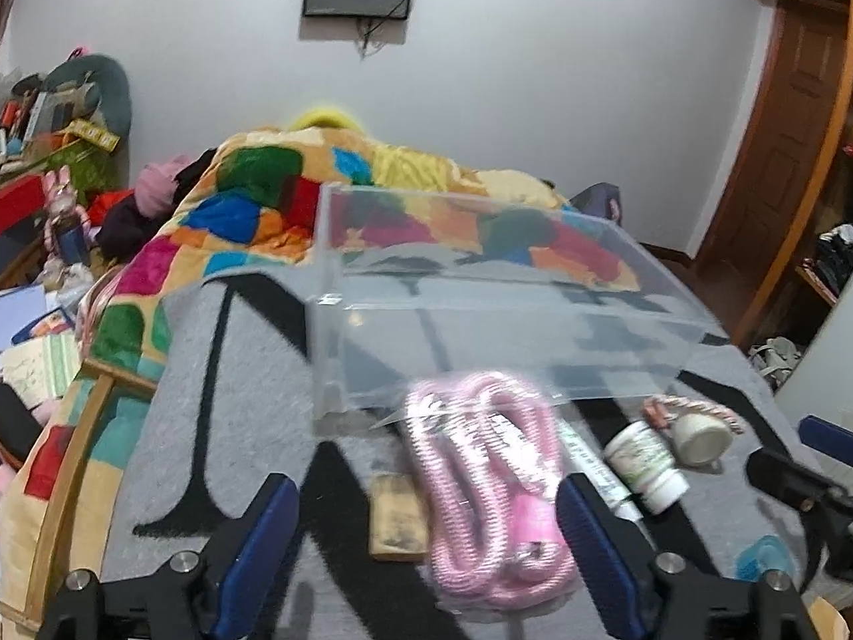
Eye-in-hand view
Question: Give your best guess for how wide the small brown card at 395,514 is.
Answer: The small brown card at 395,514 is approximately 24 mm in width.

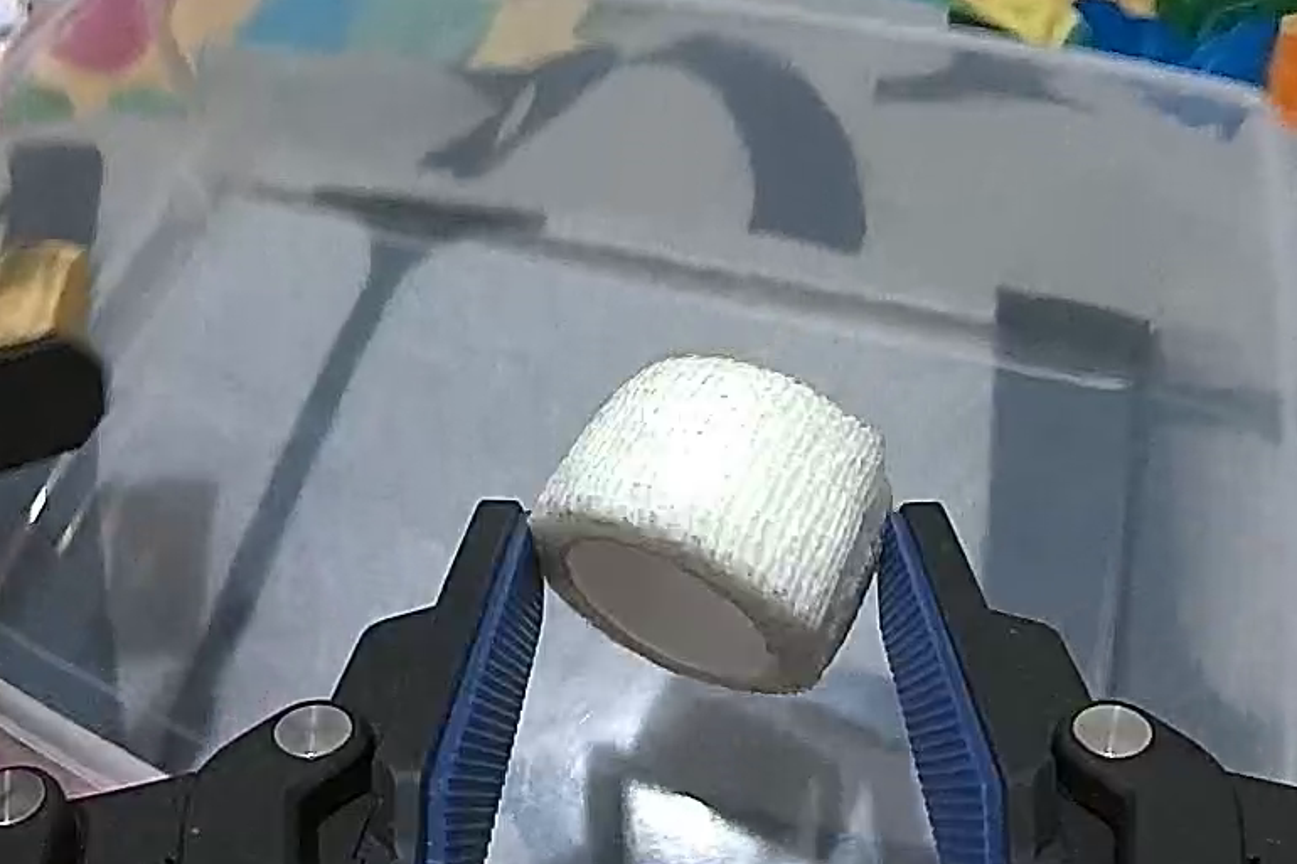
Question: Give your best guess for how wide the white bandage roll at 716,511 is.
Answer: The white bandage roll at 716,511 is approximately 36 mm in width.

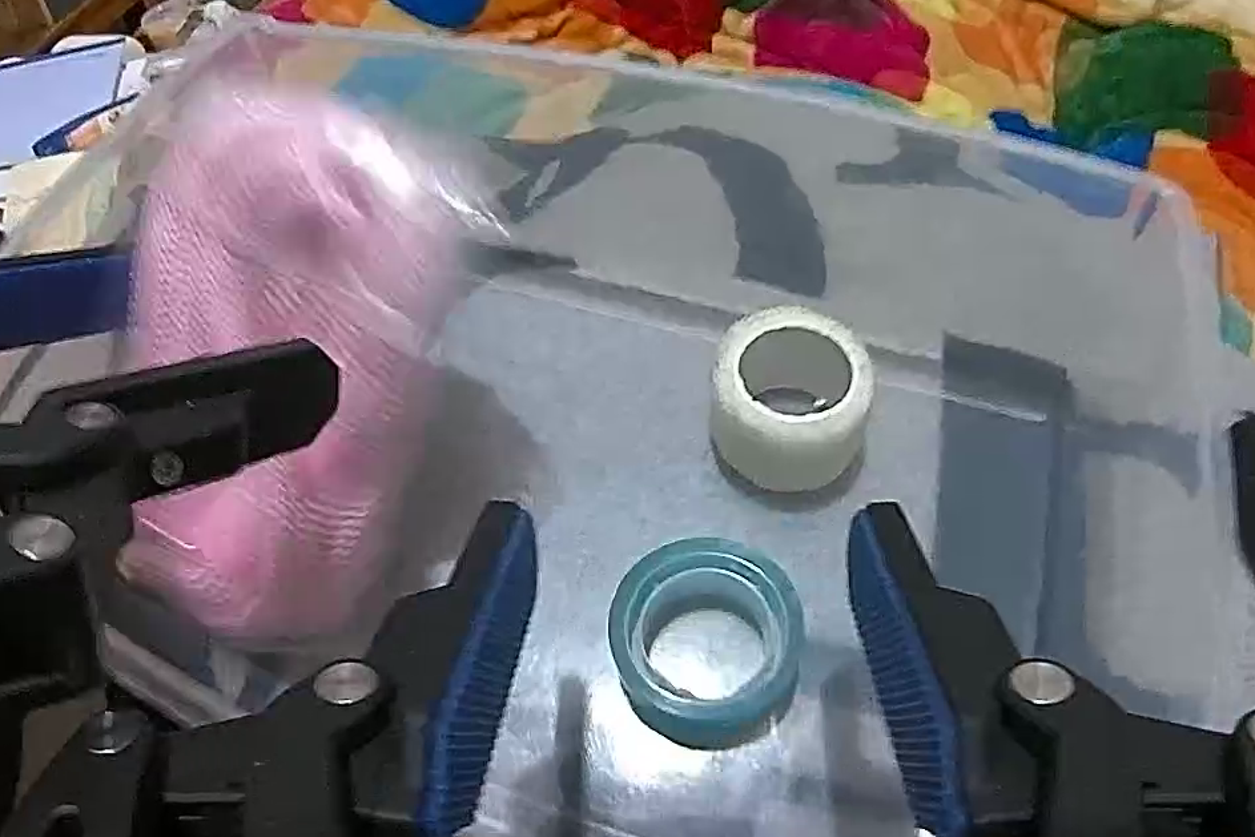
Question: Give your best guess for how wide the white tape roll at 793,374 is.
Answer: The white tape roll at 793,374 is approximately 35 mm in width.

